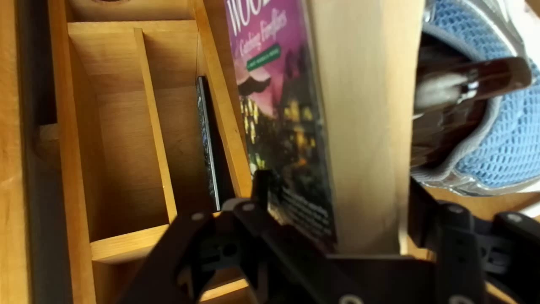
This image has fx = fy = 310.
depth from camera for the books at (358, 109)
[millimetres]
96 millimetres.

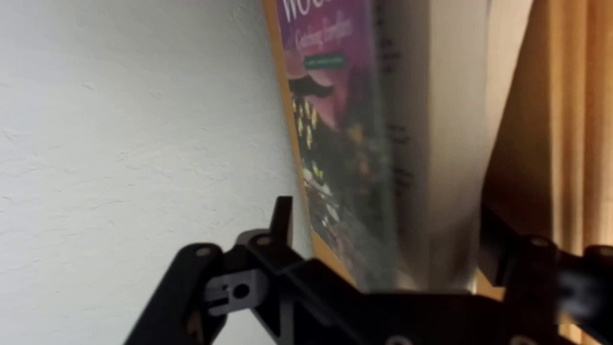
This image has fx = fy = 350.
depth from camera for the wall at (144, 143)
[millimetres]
314 millimetres.

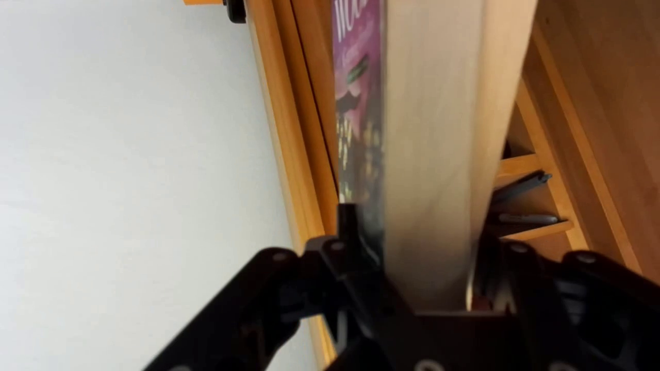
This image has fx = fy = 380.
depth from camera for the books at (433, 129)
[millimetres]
107 millimetres.

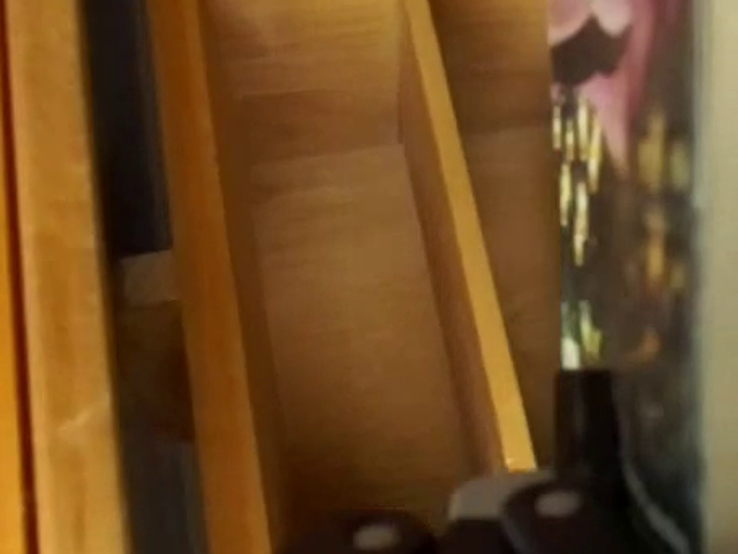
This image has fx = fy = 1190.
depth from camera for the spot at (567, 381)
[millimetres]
158 millimetres.

